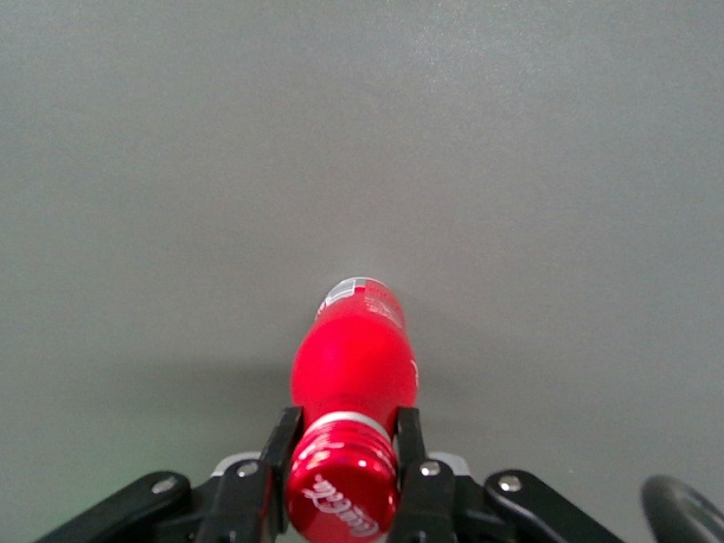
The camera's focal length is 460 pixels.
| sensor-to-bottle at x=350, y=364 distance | 0.165 metres |
